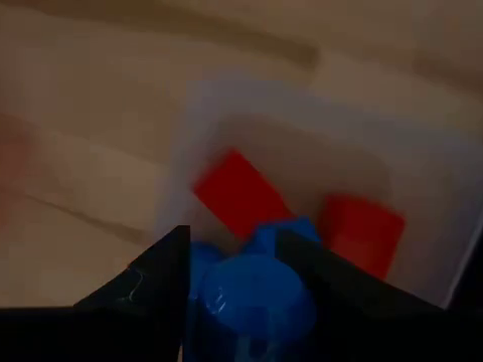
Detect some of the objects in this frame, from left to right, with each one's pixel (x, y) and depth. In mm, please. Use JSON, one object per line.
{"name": "red block", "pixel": [233, 190], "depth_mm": 163}
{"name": "red block", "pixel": [365, 233], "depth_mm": 164}

